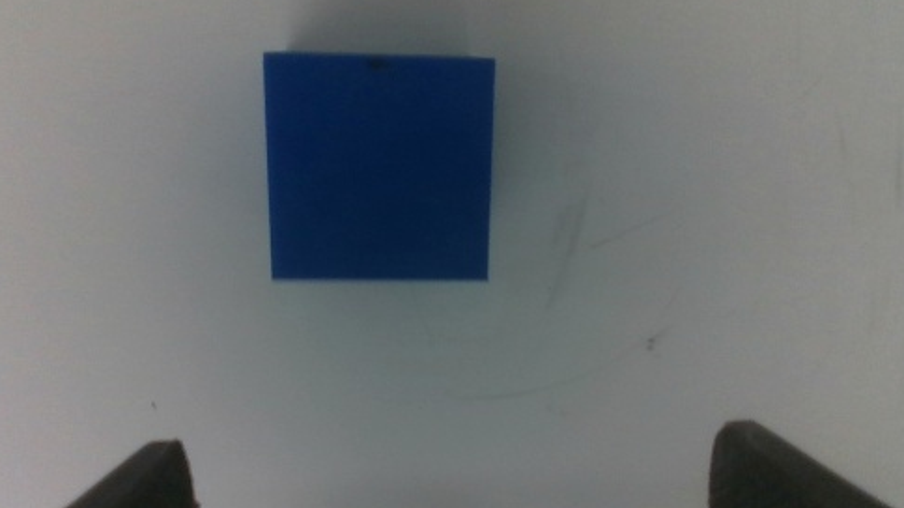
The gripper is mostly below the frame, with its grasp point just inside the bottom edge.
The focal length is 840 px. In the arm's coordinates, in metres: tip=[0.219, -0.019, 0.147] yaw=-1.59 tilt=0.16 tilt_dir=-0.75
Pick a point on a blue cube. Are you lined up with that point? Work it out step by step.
Blue cube: pixel (378, 167)
Where the gripper would land: (398, 278)
Error right in the picture ≈ -0.006 m
Error up in the picture ≈ 0.038 m
Picture right, in the arm's axes = (cos(yaw), sin(yaw)) = (cos(-1.59), sin(-1.59)) = (-0.019, -1.000)
Picture up, in the arm's axes = (-sin(yaw), cos(yaw)) = (1.000, -0.019)
Move = error right × picture right + error up × picture up = -0.006 × (-0.019, -1.000) + 0.038 × (1.000, -0.019) = (0.038, 0.005) m
New position = tip + move = (0.219, -0.019) + (0.038, 0.005) = (0.257, -0.014) m
Length of the move = √(0.038² + 0.005²) = 0.038 m
Lined up (within 0.02 m)? 0.038 ≥ 0.02, so no
